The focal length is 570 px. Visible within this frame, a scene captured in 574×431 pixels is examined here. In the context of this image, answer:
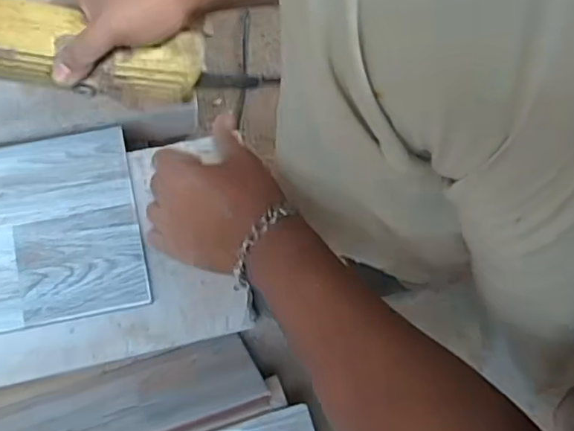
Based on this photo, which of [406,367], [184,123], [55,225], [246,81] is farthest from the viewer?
[184,123]

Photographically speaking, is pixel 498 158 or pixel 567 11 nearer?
pixel 567 11

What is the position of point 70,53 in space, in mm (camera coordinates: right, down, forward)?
(-159, -119, 395)

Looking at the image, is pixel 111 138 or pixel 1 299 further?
pixel 111 138

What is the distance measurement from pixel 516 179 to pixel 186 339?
36.4 cm

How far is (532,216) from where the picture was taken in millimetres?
263

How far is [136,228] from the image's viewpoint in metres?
0.536

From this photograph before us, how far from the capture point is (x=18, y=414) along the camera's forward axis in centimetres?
53.1

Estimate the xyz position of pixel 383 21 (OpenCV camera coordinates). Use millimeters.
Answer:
(34, -72, 220)

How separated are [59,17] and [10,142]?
0.183 metres

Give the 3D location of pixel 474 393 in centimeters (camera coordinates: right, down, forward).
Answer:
(9.2, 9.0, 31.0)

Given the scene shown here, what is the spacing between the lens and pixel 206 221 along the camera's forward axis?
0.432 metres

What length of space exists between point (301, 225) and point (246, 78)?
13.9 centimetres

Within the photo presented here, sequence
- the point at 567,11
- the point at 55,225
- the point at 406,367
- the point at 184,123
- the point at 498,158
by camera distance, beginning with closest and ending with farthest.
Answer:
the point at 567,11, the point at 498,158, the point at 406,367, the point at 55,225, the point at 184,123

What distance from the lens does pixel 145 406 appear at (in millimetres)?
513

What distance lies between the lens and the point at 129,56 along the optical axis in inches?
16.47

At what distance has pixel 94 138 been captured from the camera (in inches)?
21.67

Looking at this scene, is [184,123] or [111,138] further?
[184,123]

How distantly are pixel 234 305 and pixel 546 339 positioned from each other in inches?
11.12

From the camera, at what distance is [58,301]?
19.88 inches

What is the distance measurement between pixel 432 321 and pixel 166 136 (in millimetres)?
356

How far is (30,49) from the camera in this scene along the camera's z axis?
0.401m

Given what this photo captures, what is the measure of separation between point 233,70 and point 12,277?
361 millimetres
